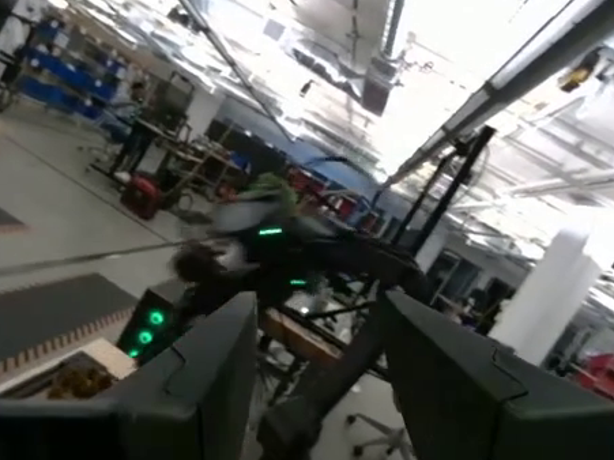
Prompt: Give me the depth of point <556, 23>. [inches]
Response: 72.6 in.

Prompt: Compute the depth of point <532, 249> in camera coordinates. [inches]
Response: 216.6 in.

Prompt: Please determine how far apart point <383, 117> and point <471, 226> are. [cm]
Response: 178.5 cm.

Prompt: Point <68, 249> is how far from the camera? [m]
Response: 3.422 m.

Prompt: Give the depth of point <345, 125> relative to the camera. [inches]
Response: 230.1 in.

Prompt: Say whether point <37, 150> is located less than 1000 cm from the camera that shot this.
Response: Yes.

